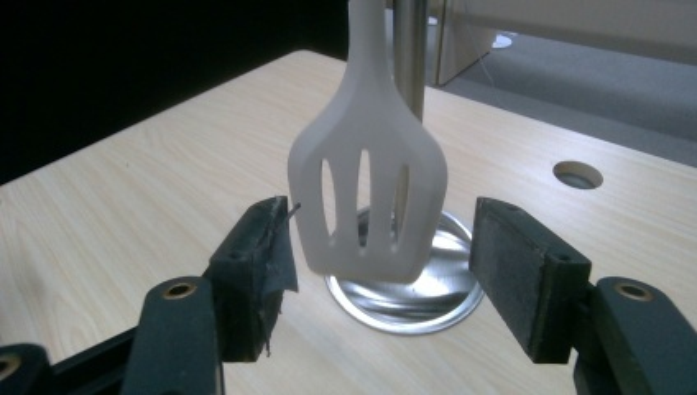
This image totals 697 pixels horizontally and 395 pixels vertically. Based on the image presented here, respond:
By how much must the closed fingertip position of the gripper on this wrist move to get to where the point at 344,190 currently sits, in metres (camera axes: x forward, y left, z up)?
(0.061, 0.011, 0.010)

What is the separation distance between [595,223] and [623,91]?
1.833 m

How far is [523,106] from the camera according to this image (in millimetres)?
1691

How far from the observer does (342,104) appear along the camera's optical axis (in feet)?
0.508

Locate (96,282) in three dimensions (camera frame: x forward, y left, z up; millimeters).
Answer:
(337, 239, -81)

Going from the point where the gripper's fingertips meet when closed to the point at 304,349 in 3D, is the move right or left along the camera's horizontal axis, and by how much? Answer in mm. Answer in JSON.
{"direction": "left", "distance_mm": 42}

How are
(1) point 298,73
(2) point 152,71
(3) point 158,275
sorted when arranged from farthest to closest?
(2) point 152,71
(1) point 298,73
(3) point 158,275

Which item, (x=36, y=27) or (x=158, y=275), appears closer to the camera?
(x=158, y=275)

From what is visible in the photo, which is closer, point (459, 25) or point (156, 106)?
point (156, 106)

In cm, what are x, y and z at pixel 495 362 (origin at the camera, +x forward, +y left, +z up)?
(25.9, -10.8, -12.1)

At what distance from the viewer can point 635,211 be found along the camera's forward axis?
1.155ft

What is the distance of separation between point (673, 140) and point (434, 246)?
5.509 feet

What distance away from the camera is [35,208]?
42.1 centimetres

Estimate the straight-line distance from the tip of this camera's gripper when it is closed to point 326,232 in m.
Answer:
0.078

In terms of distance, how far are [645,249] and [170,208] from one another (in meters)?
0.478

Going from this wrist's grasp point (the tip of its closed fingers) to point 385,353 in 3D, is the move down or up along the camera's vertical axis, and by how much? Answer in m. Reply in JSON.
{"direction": "down", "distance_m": 0.112}

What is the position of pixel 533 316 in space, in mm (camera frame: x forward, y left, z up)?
(74, -39, -25)

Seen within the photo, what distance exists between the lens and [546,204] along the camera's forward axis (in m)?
0.366

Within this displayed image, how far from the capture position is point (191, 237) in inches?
14.54

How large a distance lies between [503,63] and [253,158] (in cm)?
197.0

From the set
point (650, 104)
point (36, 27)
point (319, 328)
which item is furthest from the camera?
point (650, 104)

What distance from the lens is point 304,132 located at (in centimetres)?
16.6

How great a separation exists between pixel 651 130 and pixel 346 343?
1803mm

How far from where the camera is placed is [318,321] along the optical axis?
0.293 m

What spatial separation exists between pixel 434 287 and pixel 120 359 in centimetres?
26.9

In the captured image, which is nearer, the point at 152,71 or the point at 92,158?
the point at 92,158

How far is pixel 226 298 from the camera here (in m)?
0.071
